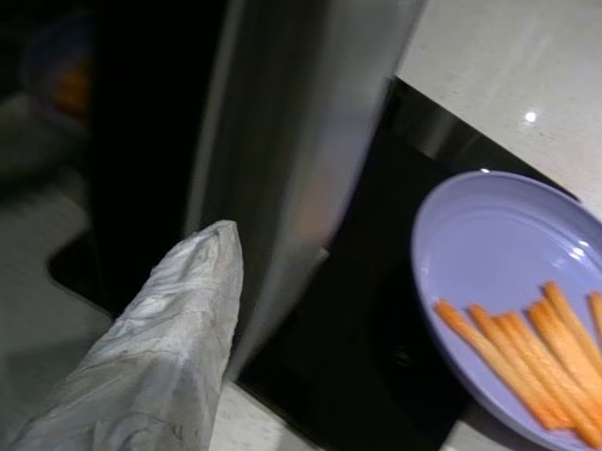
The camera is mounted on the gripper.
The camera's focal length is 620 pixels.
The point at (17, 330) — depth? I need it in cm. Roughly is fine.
About 30 cm from the camera.
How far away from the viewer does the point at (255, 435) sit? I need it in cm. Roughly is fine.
Depth: 28 cm.
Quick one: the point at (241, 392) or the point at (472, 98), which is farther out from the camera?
the point at (472, 98)
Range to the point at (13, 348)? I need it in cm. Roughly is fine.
29 cm, roughly.
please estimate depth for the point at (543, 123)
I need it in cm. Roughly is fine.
That's 55 cm.
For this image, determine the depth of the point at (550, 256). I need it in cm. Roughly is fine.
41 cm.
